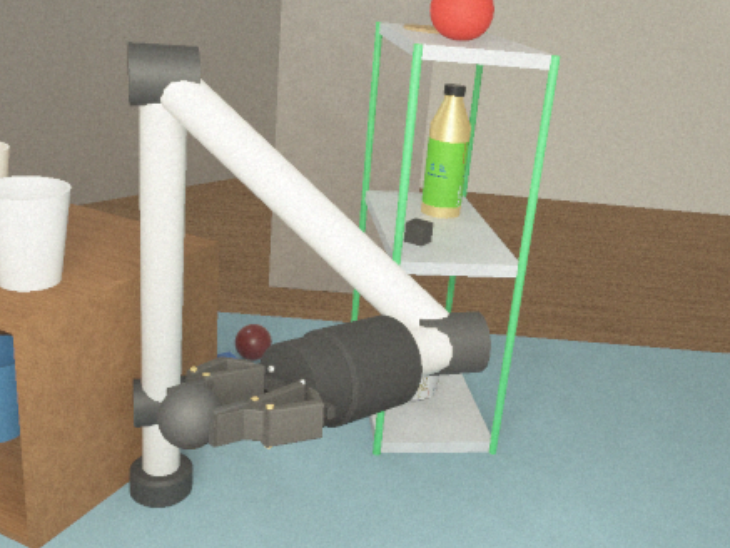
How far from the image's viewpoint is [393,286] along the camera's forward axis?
2.145ft

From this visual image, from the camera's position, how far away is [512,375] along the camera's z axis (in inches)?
49.28

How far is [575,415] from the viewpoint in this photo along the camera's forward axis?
45.32 inches

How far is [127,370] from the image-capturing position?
881mm

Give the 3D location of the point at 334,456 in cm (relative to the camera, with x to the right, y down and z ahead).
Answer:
(-3.8, 23.2, 101.0)

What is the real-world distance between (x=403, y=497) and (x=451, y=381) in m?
0.274

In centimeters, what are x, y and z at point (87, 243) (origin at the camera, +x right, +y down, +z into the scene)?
(-32.6, -3.7, 94.1)

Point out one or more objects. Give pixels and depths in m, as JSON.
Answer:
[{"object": "ball", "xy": [186, 416], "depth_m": 0.478}, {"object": "bottle", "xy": [446, 156], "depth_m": 1.073}]

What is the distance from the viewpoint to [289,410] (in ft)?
1.599

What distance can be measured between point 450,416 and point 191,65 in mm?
626

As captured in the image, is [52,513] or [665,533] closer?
[52,513]

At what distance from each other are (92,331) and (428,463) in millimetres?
448

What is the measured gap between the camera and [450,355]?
0.644 metres

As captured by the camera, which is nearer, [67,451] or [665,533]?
[67,451]

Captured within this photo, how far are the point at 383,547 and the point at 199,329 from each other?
344 millimetres

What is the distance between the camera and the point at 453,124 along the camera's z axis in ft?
3.476

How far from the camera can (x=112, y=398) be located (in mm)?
870
